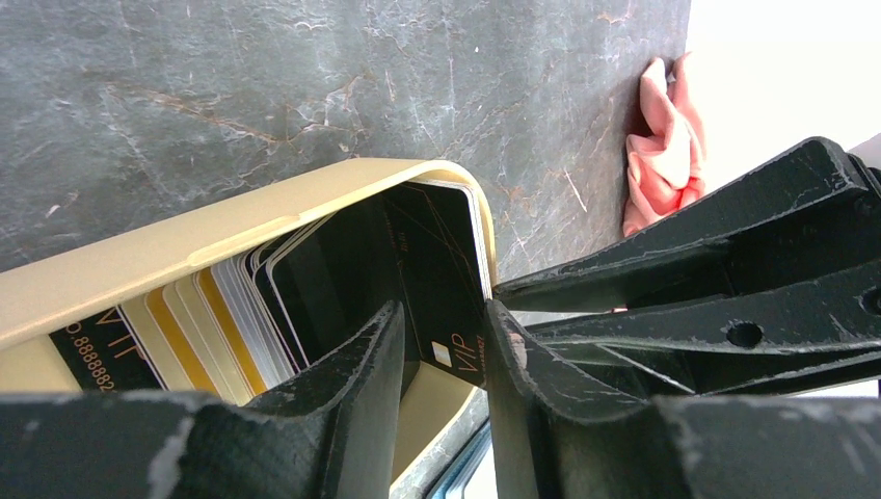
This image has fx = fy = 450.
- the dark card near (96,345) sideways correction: Left 86 mm.
